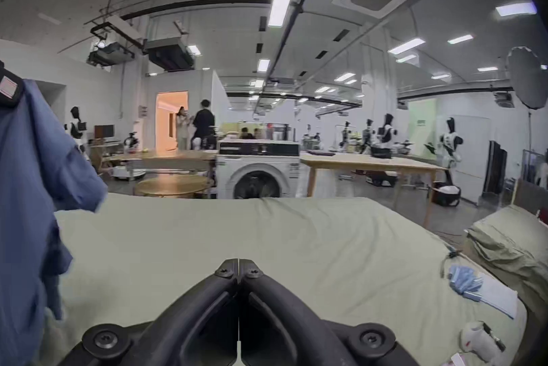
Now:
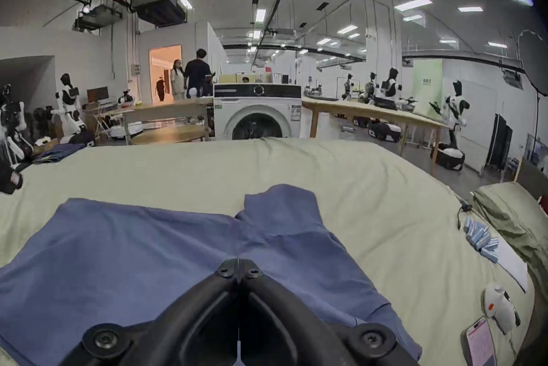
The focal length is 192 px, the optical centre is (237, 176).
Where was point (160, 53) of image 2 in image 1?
[167, 97]
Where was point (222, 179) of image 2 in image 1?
[226, 242]
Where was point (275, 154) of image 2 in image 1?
[274, 216]
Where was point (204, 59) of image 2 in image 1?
[209, 108]
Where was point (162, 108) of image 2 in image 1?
[168, 159]
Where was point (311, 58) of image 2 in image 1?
[309, 105]
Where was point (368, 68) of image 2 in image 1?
[364, 114]
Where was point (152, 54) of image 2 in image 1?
[159, 98]
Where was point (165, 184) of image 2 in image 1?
[174, 243]
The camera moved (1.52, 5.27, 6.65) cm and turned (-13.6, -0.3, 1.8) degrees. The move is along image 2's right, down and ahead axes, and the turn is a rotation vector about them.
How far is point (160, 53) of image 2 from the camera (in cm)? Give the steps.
In image 1: (167, 97)
Lens distortion: too large to triangulate
Estimated depth ≈ 530.3 cm
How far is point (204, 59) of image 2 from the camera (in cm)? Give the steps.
In image 1: (209, 108)
Lens distortion: too large to triangulate
Estimated depth ≈ 504.2 cm
